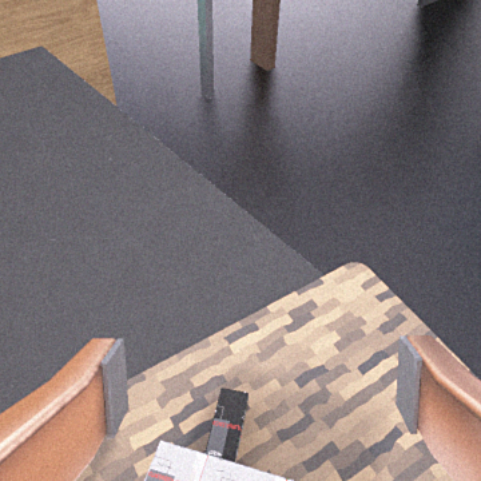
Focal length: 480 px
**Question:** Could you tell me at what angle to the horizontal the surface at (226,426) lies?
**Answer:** 0 deg.

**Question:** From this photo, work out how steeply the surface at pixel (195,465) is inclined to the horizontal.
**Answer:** 0 deg.

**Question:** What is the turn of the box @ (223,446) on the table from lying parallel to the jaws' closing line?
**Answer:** 80 deg.

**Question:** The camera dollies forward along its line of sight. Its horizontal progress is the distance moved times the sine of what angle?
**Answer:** 42 deg.

